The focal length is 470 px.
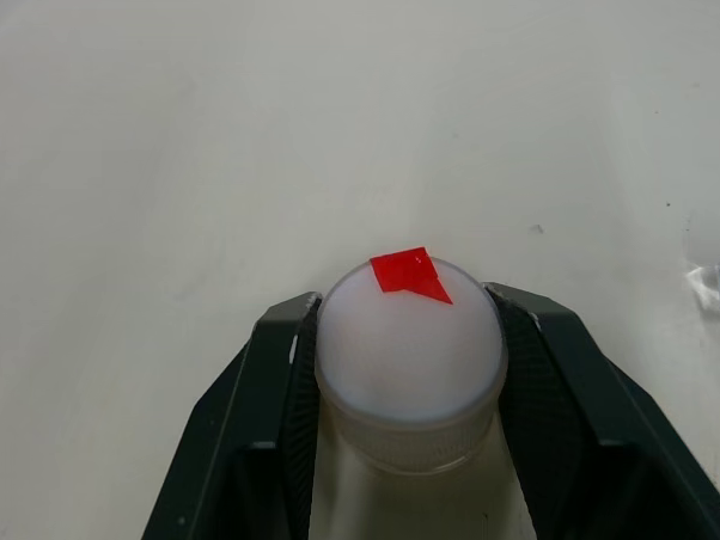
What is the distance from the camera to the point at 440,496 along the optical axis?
8.5 centimetres

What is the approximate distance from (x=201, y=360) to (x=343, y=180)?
55 millimetres

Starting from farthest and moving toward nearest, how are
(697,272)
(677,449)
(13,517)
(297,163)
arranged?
(297,163)
(697,272)
(13,517)
(677,449)

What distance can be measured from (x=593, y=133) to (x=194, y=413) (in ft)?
0.39

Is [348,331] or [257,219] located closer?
[348,331]

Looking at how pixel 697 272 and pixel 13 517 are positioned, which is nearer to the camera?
pixel 13 517

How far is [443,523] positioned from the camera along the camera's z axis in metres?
0.08

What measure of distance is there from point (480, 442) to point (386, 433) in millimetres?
21

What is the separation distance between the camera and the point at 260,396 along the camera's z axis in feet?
0.21

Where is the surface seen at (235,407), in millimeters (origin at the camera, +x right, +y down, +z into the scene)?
(-16, 18, 62)

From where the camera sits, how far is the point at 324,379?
0.08 m

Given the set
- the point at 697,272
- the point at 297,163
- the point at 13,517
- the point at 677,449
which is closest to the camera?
the point at 677,449

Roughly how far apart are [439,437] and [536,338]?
2.2 centimetres

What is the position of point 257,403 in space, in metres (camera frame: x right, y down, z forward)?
(-0.013, 0.018, 0.062)

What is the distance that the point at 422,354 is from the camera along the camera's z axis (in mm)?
78

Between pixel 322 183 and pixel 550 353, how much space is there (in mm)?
72

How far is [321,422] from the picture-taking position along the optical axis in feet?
0.30

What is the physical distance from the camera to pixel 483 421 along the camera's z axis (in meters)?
0.08

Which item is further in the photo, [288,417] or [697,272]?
[697,272]

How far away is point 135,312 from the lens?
0.10 meters

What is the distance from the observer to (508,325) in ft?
0.27

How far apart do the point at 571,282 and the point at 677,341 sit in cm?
2.3

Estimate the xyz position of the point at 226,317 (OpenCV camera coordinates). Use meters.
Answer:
(-0.029, 0.010, 0.102)
